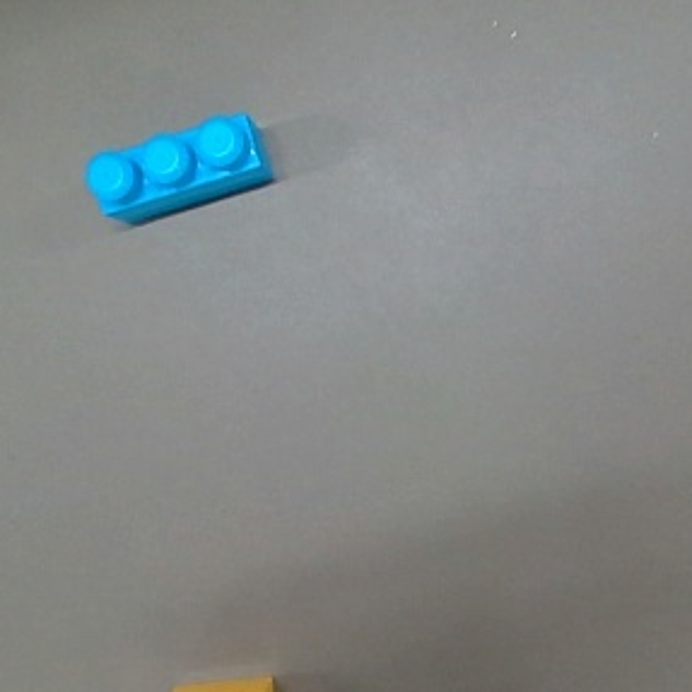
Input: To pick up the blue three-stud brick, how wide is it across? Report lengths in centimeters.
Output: 4.2 centimeters
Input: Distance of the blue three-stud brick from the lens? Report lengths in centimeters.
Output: 51.8 centimeters
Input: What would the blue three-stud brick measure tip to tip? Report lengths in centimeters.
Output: 9.6 centimeters
